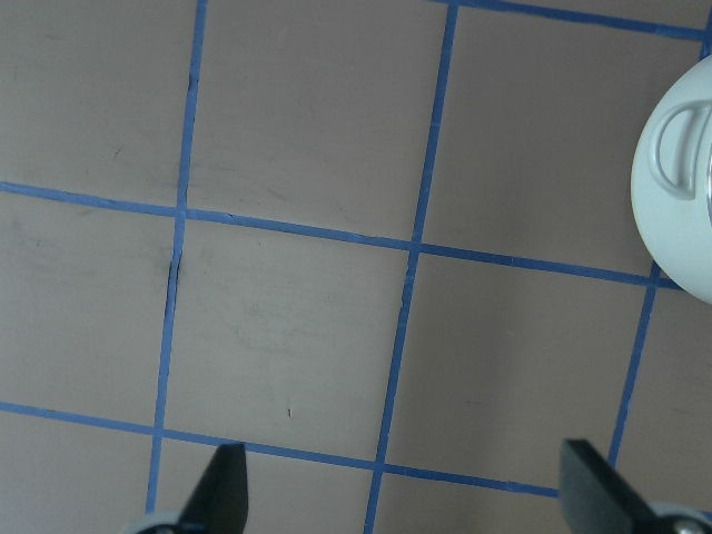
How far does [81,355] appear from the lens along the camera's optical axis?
54.7cm

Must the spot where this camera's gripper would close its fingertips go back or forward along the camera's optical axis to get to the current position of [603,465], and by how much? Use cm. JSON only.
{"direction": "back", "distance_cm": 3.3}

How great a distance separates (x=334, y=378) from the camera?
53.9 cm

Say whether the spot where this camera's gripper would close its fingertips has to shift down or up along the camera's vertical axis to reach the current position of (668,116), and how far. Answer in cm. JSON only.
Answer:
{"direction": "up", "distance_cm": 17.0}

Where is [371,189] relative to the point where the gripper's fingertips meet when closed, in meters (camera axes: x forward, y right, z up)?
(0.353, -0.002, 0.135)

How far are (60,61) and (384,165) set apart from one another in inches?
13.32

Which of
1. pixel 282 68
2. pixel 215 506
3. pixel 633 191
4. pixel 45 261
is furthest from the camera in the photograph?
pixel 45 261

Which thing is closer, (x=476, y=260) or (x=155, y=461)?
(x=476, y=260)

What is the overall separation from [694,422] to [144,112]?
25.34 inches

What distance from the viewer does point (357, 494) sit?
0.55m

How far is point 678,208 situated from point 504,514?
356 mm

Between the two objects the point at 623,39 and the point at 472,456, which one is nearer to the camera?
the point at 623,39

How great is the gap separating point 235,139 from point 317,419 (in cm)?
30.2

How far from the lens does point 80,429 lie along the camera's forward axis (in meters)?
0.56

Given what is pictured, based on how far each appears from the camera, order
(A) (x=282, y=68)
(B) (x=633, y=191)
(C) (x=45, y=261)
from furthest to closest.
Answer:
(C) (x=45, y=261) > (A) (x=282, y=68) > (B) (x=633, y=191)

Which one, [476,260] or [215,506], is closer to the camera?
[215,506]

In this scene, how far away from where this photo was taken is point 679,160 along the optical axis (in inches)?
15.39

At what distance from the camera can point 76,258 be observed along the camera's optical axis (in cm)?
53.4

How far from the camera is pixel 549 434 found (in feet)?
1.76

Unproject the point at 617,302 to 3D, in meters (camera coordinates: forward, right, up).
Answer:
(0.517, 0.259, -0.036)

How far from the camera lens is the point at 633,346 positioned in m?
0.52

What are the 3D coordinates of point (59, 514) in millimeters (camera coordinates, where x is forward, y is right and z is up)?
(571, -336, -278)

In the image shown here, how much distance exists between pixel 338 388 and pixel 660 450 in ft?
1.12

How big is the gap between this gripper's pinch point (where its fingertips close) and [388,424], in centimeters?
39.8

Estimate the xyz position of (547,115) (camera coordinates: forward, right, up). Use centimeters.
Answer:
(49.8, 18.1, 14.6)

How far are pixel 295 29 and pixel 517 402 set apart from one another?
17.15 inches

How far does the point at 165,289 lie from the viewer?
535mm
